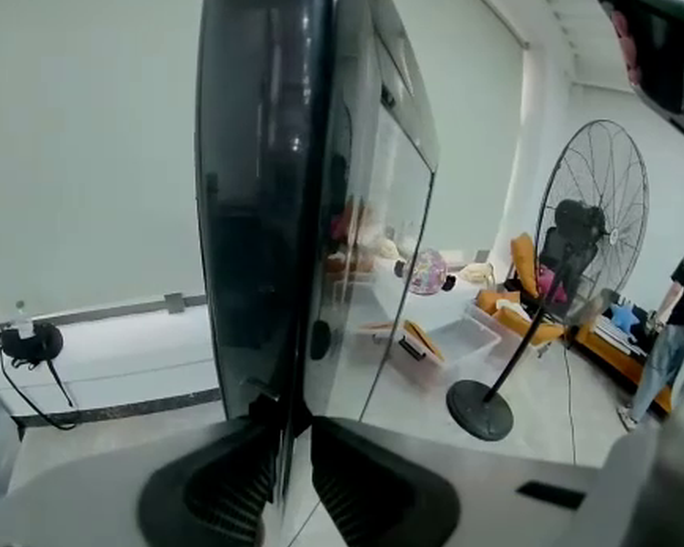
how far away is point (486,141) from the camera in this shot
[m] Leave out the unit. 1.554
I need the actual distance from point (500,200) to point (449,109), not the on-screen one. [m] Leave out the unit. 1.057
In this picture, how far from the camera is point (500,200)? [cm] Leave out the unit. 195.5
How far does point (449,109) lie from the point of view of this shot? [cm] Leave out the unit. 126.3
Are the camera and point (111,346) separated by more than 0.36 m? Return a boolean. true
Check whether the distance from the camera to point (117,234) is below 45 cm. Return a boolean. false
